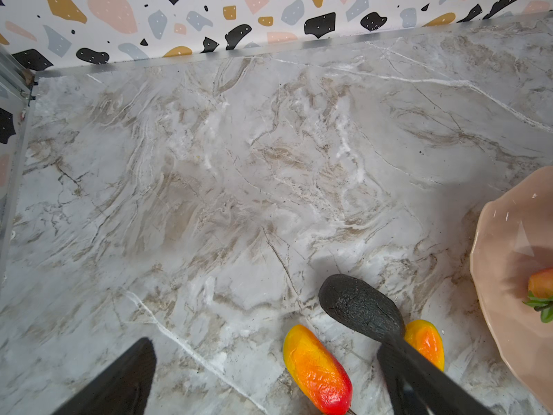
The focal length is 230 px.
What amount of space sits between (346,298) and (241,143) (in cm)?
24.0

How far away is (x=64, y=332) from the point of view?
253mm

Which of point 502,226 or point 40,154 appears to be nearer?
point 502,226

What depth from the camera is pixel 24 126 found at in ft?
1.147

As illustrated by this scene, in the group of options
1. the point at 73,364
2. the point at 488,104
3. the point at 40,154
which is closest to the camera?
the point at 73,364

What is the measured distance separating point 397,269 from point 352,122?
0.684ft

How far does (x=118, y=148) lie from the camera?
336 millimetres

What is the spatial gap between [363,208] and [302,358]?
0.189m

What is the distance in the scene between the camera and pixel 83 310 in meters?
0.262

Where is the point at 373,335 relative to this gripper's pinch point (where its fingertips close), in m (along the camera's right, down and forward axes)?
(0.101, 0.066, 0.143)

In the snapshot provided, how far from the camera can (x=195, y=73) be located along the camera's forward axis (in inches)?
15.32

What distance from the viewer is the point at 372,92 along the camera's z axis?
387 mm

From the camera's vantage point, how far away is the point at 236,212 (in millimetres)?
310

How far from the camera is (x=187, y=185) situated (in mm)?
321

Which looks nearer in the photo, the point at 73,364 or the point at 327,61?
the point at 73,364

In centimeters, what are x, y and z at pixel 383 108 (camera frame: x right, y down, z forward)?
(16.6, -14.4, 37.7)

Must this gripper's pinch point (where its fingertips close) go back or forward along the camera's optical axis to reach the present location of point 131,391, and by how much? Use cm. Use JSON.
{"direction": "back", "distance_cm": 1.9}

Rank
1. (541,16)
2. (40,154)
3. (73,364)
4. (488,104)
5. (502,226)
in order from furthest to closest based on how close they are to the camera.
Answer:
1. (541,16)
2. (488,104)
3. (40,154)
4. (502,226)
5. (73,364)

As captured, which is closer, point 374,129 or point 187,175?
point 187,175

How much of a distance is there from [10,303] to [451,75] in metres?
0.696

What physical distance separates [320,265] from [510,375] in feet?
0.748

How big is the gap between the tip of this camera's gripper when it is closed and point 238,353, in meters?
0.194

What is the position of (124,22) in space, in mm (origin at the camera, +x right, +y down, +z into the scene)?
(-239, -270, 366)

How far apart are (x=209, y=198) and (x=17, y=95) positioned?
407 millimetres

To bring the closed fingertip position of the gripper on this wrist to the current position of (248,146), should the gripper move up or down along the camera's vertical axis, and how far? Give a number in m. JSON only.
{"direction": "up", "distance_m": 0.138}

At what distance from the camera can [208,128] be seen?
35.4cm

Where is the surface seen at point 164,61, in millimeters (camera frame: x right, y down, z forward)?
(-194, -234, 403)
